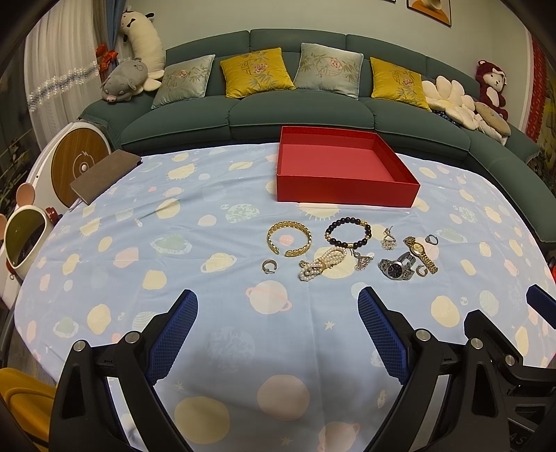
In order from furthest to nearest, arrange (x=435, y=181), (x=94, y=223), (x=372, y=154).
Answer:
1. (x=372, y=154)
2. (x=435, y=181)
3. (x=94, y=223)

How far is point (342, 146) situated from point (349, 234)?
0.302 m

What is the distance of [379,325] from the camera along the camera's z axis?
3.30 inches

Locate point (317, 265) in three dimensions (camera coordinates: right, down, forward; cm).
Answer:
(4.5, 3.8, 24.8)

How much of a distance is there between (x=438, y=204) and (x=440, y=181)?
0.382 ft

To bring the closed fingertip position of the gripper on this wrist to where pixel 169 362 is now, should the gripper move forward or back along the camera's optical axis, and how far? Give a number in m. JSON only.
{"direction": "back", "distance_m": 0.058}

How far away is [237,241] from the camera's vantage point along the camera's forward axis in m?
0.284

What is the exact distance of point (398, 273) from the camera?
9.42 inches

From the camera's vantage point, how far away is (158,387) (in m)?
0.147

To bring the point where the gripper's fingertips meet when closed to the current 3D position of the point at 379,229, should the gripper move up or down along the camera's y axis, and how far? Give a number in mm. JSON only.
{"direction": "up", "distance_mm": 40}

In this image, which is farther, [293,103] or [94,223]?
[293,103]

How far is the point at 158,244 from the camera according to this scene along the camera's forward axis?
0.919ft

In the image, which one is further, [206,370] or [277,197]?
[277,197]

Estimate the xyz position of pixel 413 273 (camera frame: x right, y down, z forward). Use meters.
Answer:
(0.173, 0.052, 0.237)

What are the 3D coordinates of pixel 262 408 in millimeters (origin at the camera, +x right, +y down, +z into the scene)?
(-15, 154, 143)

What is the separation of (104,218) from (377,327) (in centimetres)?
46.9

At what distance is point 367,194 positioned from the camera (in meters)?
0.315

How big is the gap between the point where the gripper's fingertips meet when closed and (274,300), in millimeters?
100

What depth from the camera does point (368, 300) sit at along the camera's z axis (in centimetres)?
10.0

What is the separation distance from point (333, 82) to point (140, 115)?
124.2 centimetres

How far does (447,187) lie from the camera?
15.00 inches

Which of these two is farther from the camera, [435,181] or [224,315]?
[435,181]

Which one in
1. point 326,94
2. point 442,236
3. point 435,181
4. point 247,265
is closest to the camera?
point 247,265

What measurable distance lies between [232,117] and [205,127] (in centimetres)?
14.2

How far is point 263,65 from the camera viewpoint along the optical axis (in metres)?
1.034

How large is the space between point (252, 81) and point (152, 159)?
90.5 centimetres

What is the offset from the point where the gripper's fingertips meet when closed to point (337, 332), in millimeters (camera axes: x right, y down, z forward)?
(58, 64, 64)
